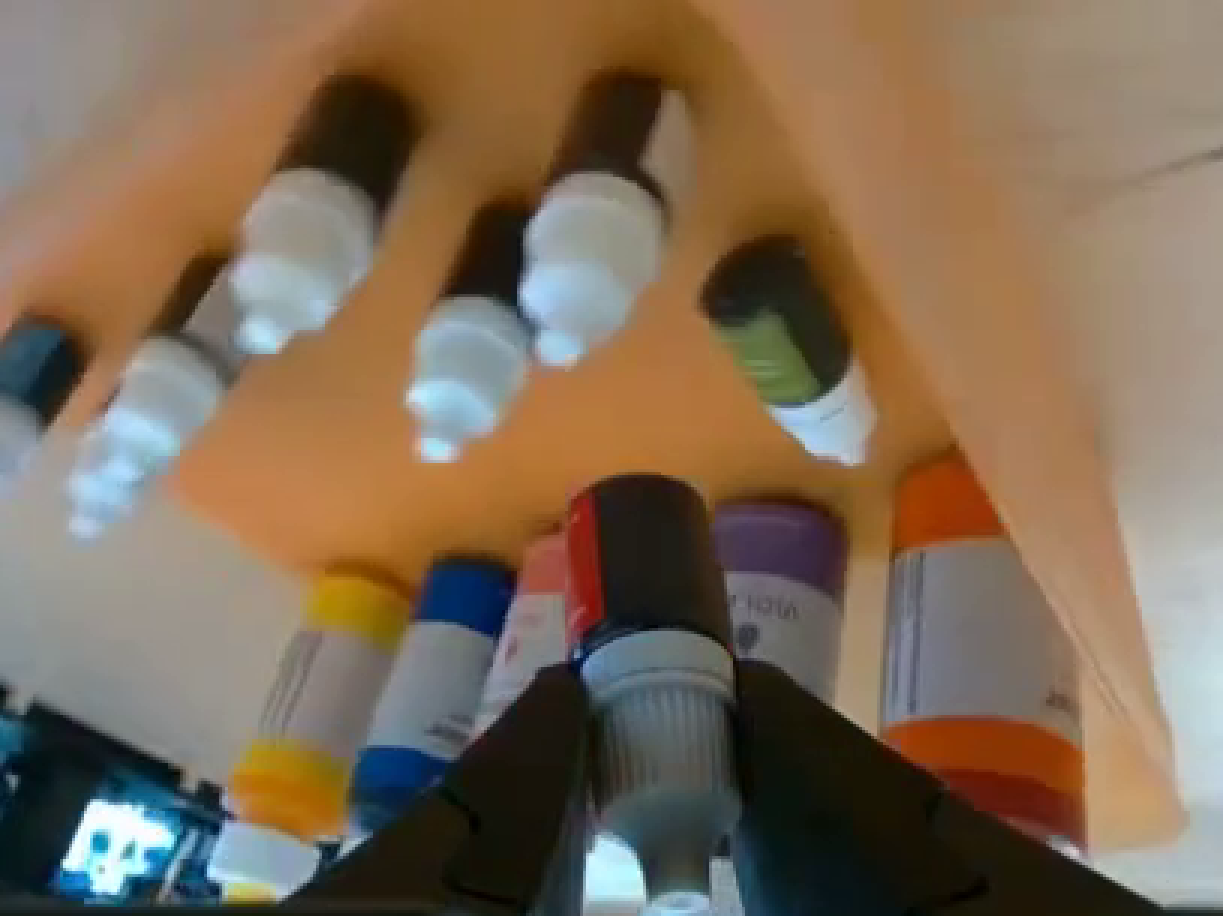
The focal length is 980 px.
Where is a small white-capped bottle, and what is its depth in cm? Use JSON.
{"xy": [314, 217], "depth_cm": 14.1}
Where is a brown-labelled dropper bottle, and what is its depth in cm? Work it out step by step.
Position in the image: (647, 623)
Edge pixels: (591, 701), (735, 685)
Size in the image = sqrt((735 - 591)**2 + (701 - 685)**2) = 145 px
Physical size ~ 1.4 cm
Depth = focal length * physical size / size in the image = 980 * 1.4 / 145 = 9.5 cm
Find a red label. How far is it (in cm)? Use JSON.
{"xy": [581, 521], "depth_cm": 11.0}
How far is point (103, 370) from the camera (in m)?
0.245
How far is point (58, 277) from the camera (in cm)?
21.8
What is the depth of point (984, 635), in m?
0.171
